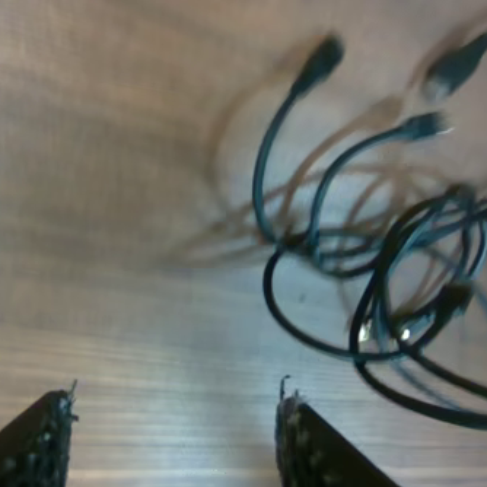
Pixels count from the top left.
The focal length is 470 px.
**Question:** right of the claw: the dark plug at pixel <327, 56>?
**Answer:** yes

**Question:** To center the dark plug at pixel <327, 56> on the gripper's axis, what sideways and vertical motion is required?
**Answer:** right by 0.084 meters and up by 0.054 meters

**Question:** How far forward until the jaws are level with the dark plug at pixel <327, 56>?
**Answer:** around 0.222 meters

